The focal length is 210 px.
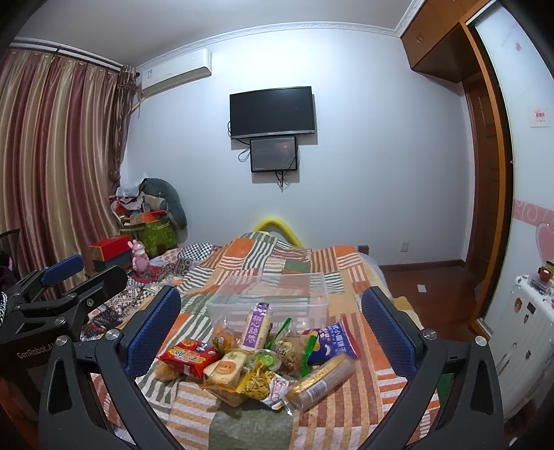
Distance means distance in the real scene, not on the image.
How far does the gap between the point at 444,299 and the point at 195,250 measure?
193.1 cm

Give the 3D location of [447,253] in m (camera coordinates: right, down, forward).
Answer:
(1.872, 0.243, 1.678)

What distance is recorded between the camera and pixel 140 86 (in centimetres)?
173.6

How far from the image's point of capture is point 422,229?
1.68m

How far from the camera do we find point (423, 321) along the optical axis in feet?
3.52

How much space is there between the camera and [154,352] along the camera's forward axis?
76 mm

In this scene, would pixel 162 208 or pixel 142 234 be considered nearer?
pixel 142 234

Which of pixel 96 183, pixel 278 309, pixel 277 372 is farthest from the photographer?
pixel 96 183

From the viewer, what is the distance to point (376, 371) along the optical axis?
0.26 m

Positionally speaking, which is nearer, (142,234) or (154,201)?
(142,234)

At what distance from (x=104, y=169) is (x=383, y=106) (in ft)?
8.86

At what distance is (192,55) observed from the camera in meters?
1.46

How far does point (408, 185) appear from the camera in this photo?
5.269 feet

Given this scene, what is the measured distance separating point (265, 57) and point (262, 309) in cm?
208.8

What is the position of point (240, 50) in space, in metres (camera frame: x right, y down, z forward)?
(-0.290, -1.744, 1.520)

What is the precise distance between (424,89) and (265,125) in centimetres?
163.8

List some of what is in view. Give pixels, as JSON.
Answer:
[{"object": "clear bin", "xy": [270, 294]}]

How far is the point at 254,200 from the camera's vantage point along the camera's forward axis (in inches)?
73.38
